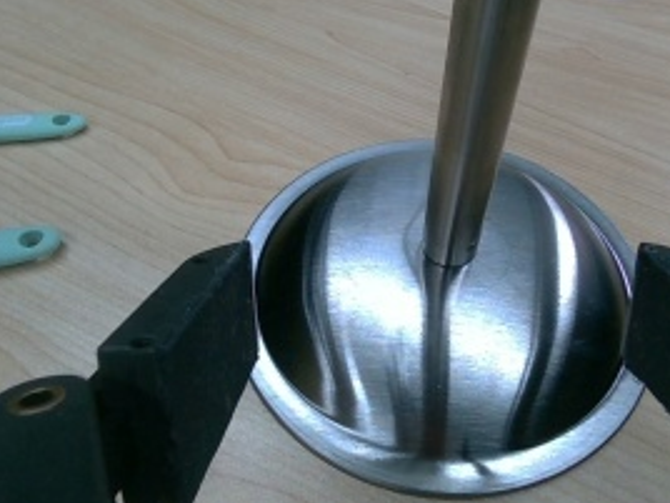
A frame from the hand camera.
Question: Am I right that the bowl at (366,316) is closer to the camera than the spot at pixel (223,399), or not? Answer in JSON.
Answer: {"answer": false}

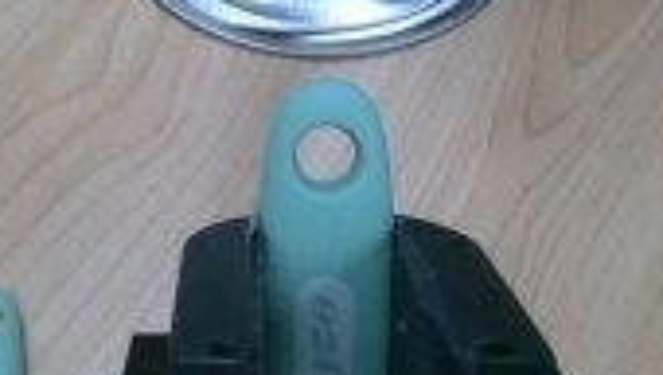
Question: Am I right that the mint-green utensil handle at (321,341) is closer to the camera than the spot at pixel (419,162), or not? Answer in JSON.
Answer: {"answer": true}

